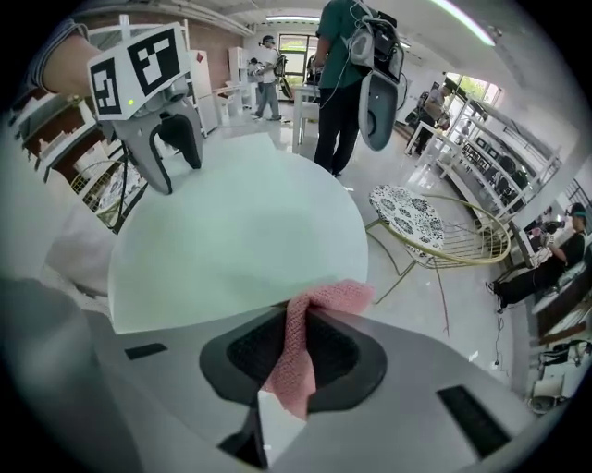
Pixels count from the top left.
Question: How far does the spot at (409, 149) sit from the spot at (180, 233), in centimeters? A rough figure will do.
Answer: 357 centimetres

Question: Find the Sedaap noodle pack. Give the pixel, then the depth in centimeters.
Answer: no Sedaap noodle pack in view

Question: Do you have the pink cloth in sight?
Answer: yep

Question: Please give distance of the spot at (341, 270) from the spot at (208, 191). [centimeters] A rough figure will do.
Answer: 20 centimetres

